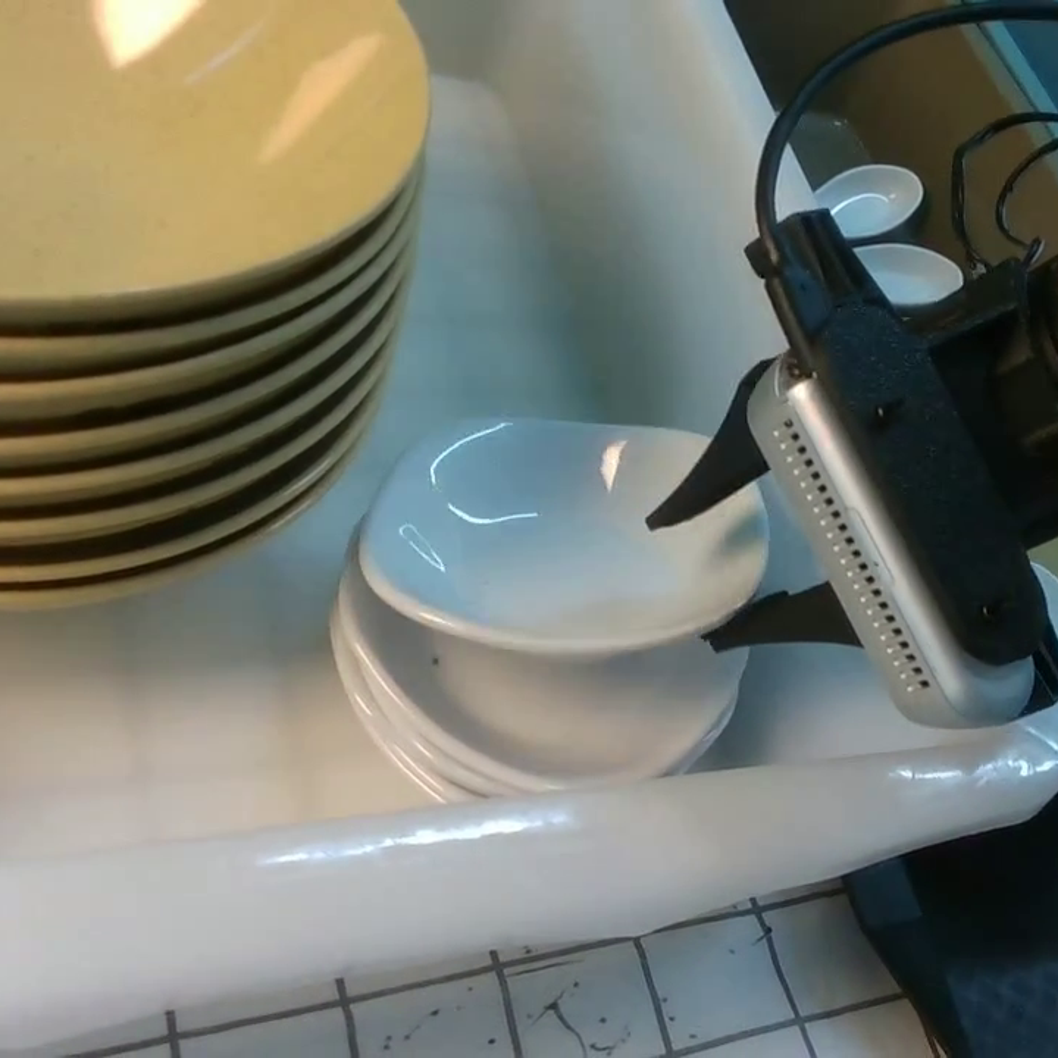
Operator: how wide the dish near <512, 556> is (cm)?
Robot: 12.9 cm
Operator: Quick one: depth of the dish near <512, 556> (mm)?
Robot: 428 mm
